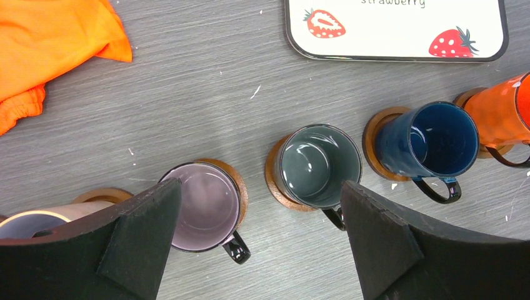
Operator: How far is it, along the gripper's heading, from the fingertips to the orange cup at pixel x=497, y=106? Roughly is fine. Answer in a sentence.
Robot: Depth-wise, along the approach, the orange cup at pixel x=497, y=106 lies in front of the fingers by 18cm.
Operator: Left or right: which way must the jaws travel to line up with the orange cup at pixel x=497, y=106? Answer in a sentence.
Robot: In this image, the orange cup at pixel x=497, y=106 sits on the gripper's right.
